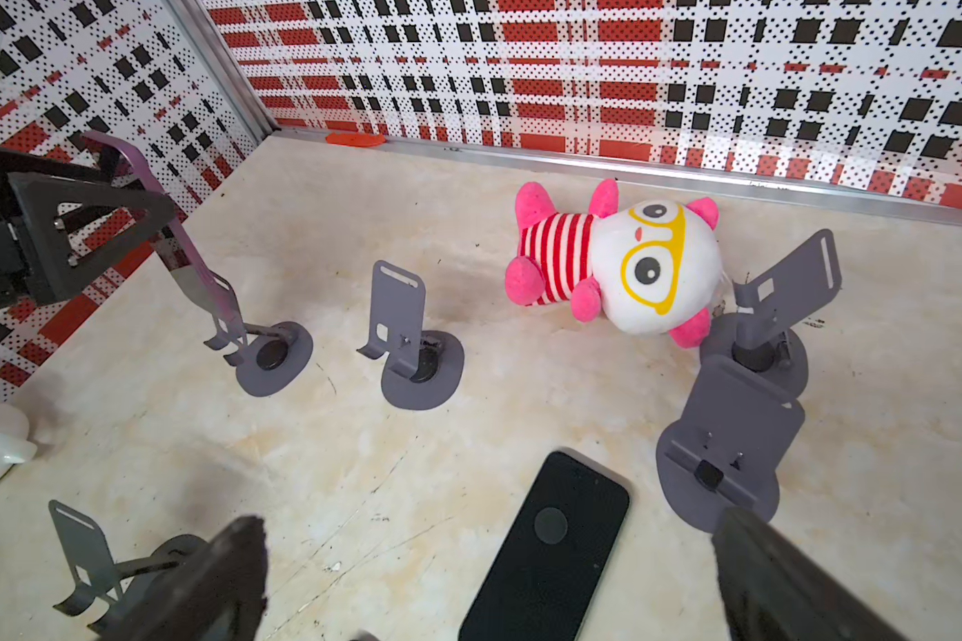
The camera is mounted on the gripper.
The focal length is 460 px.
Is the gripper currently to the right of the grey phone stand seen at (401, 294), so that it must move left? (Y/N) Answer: Y.
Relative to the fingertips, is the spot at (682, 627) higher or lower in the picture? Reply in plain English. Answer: The spot at (682, 627) is lower in the picture.
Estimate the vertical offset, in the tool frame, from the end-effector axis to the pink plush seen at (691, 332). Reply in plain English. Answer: The gripper's vertical error to the pink plush seen at (691, 332), expressed in its own frame, is 12.0 cm down.
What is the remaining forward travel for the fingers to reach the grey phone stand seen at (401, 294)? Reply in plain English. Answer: The axial distance from the jaws to the grey phone stand seen at (401, 294) is 28.0 cm.
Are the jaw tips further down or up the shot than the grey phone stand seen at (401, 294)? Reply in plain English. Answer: In the shot, the jaw tips appear further down.
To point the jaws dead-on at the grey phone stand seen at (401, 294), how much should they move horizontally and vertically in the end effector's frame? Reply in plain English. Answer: The sideways and vertical offset from the gripper's axis to the grey phone stand seen at (401, 294) is 7.0 cm left and 9.1 cm down.
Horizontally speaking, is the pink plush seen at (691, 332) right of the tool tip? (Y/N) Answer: Y.
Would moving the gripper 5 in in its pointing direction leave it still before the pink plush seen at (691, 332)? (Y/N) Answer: Y.
